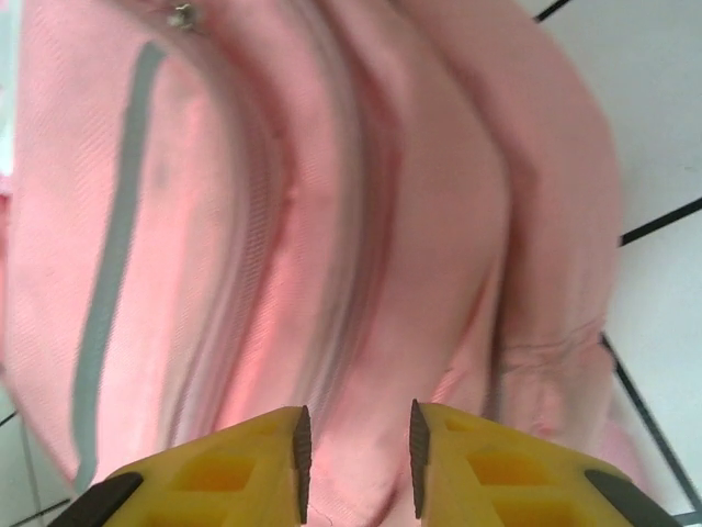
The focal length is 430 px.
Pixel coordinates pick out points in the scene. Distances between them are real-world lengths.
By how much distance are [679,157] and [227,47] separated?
6.45 inches

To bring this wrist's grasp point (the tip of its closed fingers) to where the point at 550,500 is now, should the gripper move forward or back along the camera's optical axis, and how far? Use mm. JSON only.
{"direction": "back", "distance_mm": 37}

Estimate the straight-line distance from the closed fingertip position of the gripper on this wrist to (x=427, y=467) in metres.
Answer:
0.021

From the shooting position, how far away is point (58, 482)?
38.7 cm

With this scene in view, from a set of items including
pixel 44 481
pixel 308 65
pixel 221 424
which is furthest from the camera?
pixel 44 481

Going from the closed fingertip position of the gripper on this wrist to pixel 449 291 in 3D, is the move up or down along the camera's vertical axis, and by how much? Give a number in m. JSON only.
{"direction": "up", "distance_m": 0.028}

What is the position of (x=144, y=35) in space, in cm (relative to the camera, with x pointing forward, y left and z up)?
(12.3, 5.9, 6.7)

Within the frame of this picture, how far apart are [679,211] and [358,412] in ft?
0.459

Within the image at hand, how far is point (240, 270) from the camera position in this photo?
0.397 ft

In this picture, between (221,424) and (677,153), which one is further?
(677,153)

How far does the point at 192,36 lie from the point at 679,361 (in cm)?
19.8

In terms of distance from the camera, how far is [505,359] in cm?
13.9

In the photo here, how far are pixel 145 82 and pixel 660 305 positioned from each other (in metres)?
0.195

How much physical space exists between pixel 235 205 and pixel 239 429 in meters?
0.061

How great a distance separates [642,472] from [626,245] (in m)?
0.088

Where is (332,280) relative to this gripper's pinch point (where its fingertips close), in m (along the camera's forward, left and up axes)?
(0.026, 0.007, 0.031)

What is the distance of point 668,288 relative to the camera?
0.530 feet

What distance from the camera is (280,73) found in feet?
0.389

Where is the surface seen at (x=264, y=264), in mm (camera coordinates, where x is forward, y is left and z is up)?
(123, 24, 1)

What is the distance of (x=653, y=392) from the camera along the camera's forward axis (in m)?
0.163

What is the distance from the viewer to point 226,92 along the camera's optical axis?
0.115 metres

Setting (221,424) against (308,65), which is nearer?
(308,65)

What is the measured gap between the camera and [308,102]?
0.117 m

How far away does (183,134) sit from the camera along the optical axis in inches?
4.75

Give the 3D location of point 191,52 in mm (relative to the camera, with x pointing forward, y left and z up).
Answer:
(118, 44, 59)

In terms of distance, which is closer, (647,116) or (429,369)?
(429,369)

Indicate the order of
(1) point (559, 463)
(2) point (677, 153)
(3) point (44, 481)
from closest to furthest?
(1) point (559, 463)
(2) point (677, 153)
(3) point (44, 481)
